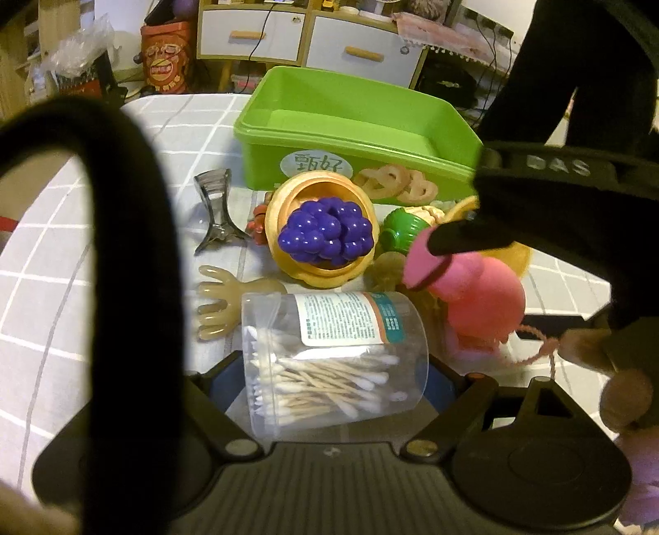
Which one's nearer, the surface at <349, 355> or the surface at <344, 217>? It's the surface at <349, 355>.
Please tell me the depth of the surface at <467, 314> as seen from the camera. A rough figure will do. Estimated at 17 centimeters.
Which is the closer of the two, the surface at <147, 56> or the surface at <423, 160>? Going with the surface at <423, 160>.
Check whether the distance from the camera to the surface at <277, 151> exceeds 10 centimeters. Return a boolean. true
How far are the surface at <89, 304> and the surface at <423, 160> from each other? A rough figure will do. Close to 29 centimeters.
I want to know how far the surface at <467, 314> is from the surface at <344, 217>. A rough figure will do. Around 10 centimeters.
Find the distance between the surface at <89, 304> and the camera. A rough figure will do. Roughly 18 centimeters.
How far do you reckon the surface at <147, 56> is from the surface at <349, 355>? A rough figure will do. ~135 centimeters
